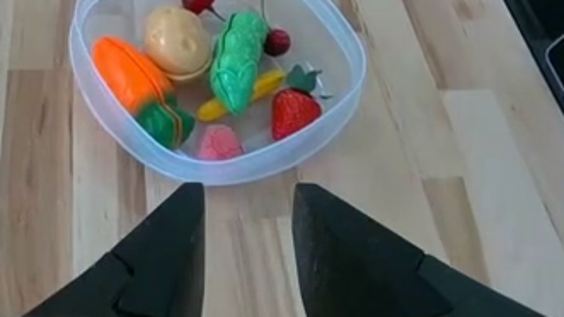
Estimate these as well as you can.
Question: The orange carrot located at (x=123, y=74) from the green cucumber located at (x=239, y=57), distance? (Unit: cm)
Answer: 7.3

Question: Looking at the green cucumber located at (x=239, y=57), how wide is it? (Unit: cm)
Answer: 3.0

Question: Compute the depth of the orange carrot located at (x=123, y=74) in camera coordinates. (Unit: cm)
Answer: 33.5

